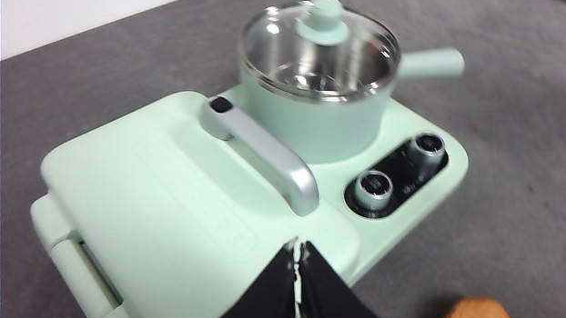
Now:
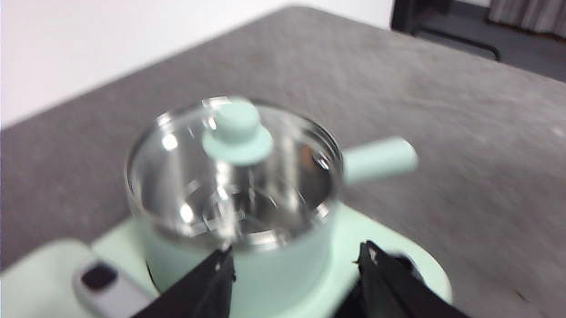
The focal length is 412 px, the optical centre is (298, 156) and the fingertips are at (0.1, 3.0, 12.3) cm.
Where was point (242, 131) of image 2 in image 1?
[328, 18]
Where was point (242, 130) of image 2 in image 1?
[329, 18]
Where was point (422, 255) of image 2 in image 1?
[452, 141]
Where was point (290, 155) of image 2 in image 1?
[357, 54]
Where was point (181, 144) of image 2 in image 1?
[280, 31]
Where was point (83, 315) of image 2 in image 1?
[205, 133]
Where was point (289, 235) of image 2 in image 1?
[348, 96]
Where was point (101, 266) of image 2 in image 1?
[222, 99]
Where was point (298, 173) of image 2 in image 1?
[360, 67]
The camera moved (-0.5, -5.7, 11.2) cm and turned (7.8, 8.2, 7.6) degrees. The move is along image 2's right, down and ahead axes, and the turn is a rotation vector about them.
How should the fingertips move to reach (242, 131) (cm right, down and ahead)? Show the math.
Match in image 1: (328, 18)
Lens distortion: small
Without the rotation = (328, 18) rotated by (-7.8, -8.2, -7.6) degrees = (255, 79)
Disparity in y = 79 - 131 = -52 px
Pixels from centre = 79 - 156 = -77 px
Depth = (focal length * move down - pixels from centre * move ahead) / disparity = (412 * (-5.7) - (-77) * 11.2) / (-52) = (-2348.4 - (-862.4)) / (-52) = -1486 / (-52) = 28.6 cm
Right of the camera = (x - centre x) * depth / focal length = (242 - 298) * 28.6 / 412 = -3.9 cm
Down from the camera = (y - centre y) * depth / focal length = (131 - 156) * 28.6 / 412 = -1.7 cm
Offset = (right, down, depth) - fingertips = (-3.9, -1.7, 28.6) - (0.1, 3.0, 12.3) = (-4.0, -4.7, 16.3) cm
Would closing now pinch that exact spot? no
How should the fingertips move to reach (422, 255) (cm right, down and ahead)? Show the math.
Match in image 1: (452, 141)
Lens distortion: small
Without the rotation = (452, 141) rotated by (-7.8, -8.2, -7.6) degrees = (389, 181)
Disparity in y = 181 - 255 = -74 px
Pixels from centre = 181 - 156 = 25 px
Depth = (focal length * move down - pixels from centre * move ahead) / disparity = (412 * (-5.7) - 25 * 11.2) / (-74) = (-2348.4 - 280) / (-74) = -2628.4 / (-74) = 35.5 cm
Right of the camera = (x - centre x) * depth / focal length = (422 - 298) * 35.5 / 412 = 10.7 cm
Down from the camera = (y - centre y) * depth / focal length = (255 - 156) * 35.5 / 412 = 8.5 cm
Offset = (right, down, depth) - fingertips = (10.7, 8.5, 35.5) - (0.1, 3.0, 12.3) = (10.6, 5.5, 23.2) cm
Would closing now pinch that exact spot? no
